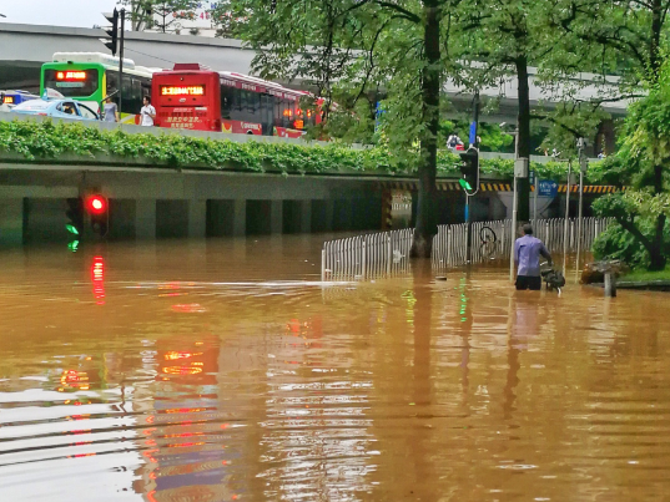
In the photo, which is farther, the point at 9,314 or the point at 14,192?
the point at 14,192

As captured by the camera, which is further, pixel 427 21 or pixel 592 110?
pixel 592 110

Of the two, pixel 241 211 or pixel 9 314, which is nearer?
pixel 9 314

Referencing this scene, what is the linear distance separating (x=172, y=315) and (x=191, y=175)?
21.0 meters

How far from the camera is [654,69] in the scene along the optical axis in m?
22.7

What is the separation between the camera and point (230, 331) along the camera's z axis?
40.9ft

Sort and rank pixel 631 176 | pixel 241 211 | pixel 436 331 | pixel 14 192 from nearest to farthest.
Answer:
pixel 436 331
pixel 631 176
pixel 14 192
pixel 241 211

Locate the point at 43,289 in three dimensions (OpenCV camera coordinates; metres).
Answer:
(-5.10, 0.68, 17.57)

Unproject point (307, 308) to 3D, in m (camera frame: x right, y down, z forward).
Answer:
(-0.42, 0.87, 15.28)

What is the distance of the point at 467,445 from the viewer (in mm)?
7032

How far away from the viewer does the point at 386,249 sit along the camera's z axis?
24.8 m

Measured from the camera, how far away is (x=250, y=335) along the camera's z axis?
40.0ft

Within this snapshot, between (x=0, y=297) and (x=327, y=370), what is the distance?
8.35 metres

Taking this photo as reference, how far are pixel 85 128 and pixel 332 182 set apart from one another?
1651cm

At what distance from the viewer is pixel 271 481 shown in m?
6.16

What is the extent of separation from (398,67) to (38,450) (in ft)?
63.2

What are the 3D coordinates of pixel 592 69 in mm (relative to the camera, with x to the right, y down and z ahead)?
(7382, -5232, 28959)

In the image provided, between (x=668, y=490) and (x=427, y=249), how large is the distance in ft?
66.9

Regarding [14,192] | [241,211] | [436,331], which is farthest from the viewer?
[241,211]

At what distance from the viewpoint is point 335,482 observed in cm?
614

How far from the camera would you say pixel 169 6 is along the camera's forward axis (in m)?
69.4

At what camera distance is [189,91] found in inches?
1418

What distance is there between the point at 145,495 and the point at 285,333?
660cm
